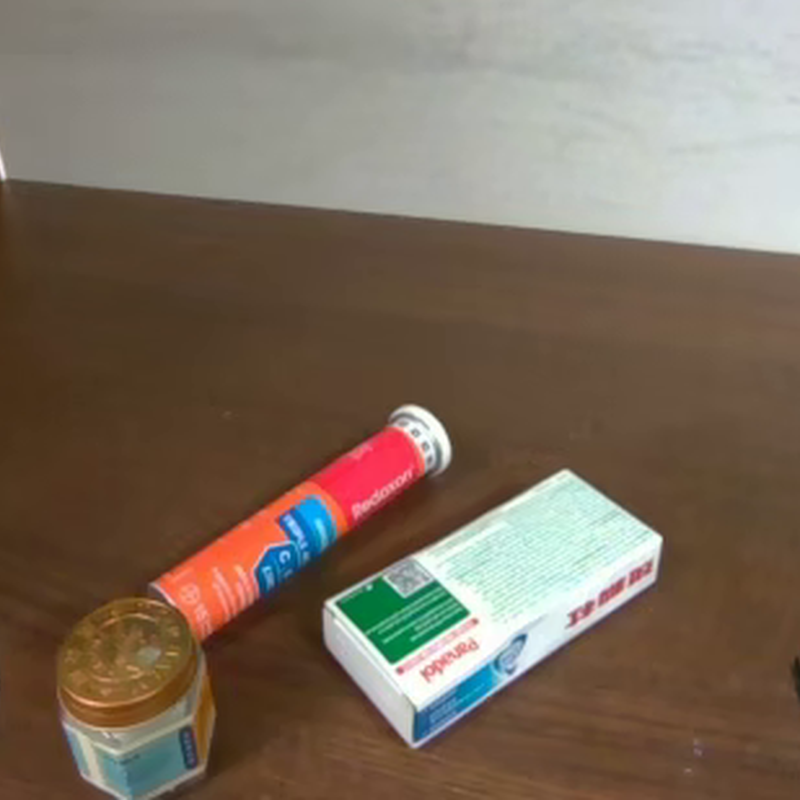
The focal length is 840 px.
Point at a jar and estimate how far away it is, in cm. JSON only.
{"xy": [135, 697], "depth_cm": 22.9}
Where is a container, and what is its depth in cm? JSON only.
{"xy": [441, 630], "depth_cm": 27.4}
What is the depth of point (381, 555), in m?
0.342
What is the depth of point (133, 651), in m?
0.240
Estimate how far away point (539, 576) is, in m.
0.294
